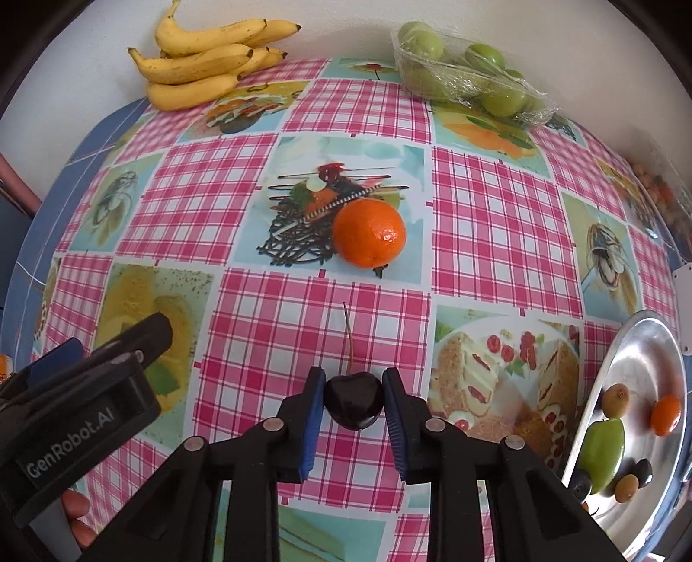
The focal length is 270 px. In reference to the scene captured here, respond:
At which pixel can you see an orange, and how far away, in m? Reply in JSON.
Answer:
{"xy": [370, 239], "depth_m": 0.123}

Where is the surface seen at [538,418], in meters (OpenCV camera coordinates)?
(0.114, 0.070, 0.121)

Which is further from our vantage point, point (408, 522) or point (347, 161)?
point (347, 161)

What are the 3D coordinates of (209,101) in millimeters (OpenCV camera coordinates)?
(-173, -250, 220)

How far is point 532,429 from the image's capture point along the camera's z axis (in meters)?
0.120

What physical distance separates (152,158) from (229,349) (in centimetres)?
23.7

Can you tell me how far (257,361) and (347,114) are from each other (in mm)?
212

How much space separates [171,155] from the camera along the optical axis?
18.8cm

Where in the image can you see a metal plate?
[640, 346]

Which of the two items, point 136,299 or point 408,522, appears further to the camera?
point 136,299

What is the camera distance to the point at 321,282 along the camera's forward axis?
147mm

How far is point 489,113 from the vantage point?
0.655 ft

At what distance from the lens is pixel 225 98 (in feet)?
0.720

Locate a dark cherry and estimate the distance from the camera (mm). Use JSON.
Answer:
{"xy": [355, 405], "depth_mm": 108}

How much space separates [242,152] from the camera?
0.181m

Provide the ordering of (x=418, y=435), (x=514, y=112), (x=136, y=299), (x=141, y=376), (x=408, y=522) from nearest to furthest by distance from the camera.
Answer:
(x=141, y=376), (x=418, y=435), (x=408, y=522), (x=136, y=299), (x=514, y=112)

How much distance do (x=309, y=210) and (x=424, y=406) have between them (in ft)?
0.435

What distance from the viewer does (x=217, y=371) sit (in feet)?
0.438

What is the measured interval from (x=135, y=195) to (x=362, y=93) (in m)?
0.247

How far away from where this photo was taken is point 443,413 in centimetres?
12.6
